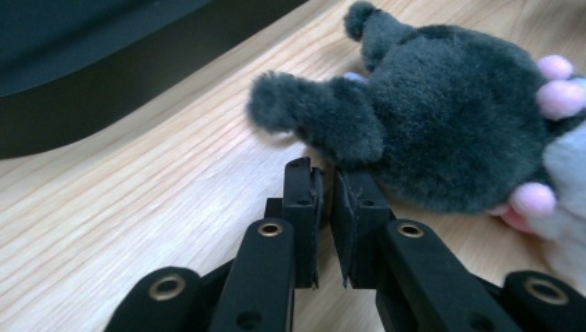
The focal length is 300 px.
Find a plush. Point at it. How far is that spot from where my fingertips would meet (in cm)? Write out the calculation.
Where the fingertips would meet: at (318, 186), depth ~ 11.4 cm
Plush: at (447, 123), depth ~ 7.5 cm
Ahead = object depth - fingertip depth = 7.5 - 11.4 = -3.9 cm
Right of the fingertips ~ 2.9 cm
Down from the fingertips ~ -1.8 cm
Distance = sqrt(ahead**2 + right**2 + down**2) = sqrt((-3.9)**2 + 2.9**2 + (-1.8)**2) = 5.2 cm
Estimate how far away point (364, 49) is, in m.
0.11
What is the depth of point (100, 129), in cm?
13.1
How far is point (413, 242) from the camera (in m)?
0.06
